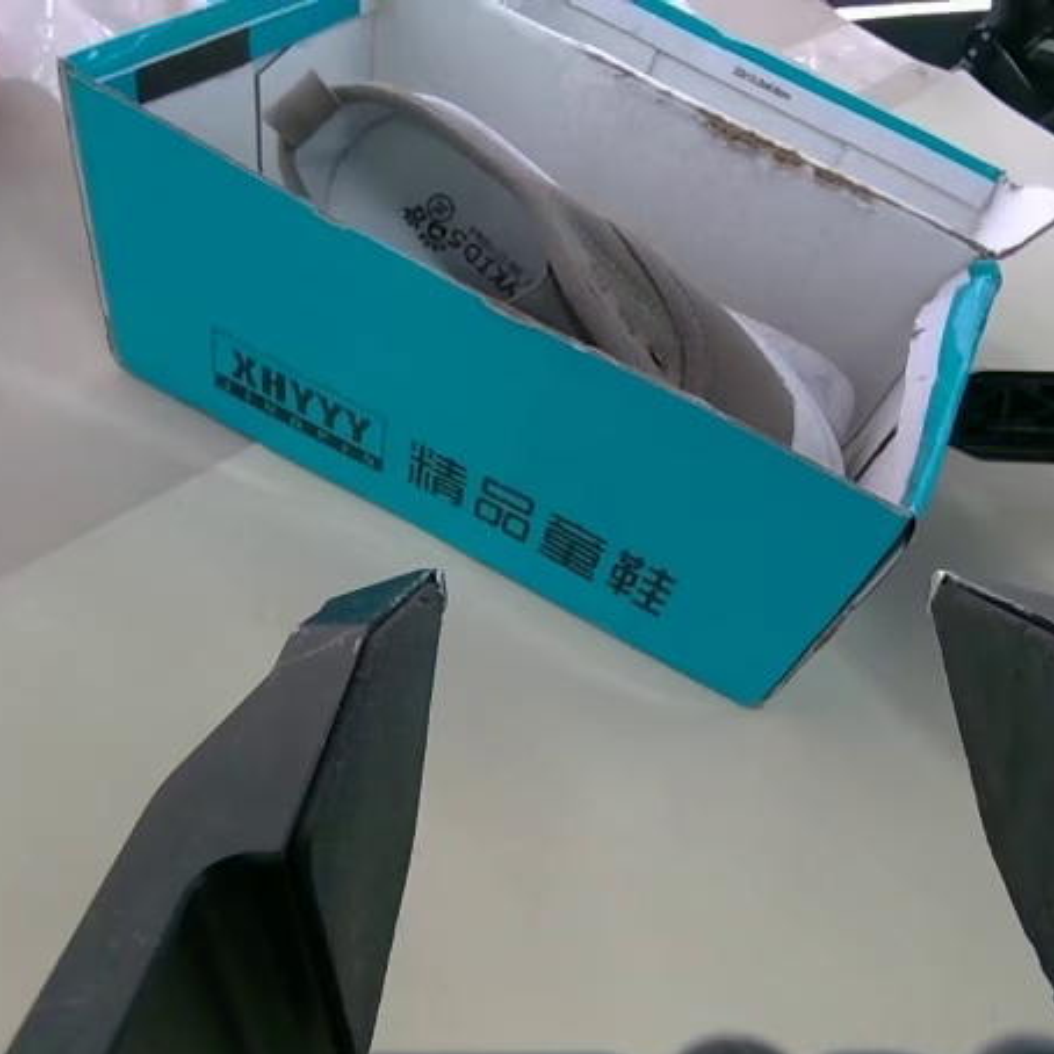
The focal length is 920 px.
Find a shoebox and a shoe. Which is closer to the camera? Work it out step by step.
Shoebox: at (825, 219), depth ≈ 29.6 cm
Shoe: at (407, 168), depth ≈ 25.3 cm
Compare the depths: 25.3 < 29.6
Answer: shoe
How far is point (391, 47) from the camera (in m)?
0.31
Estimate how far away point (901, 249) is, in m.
0.29
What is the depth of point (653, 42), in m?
0.33
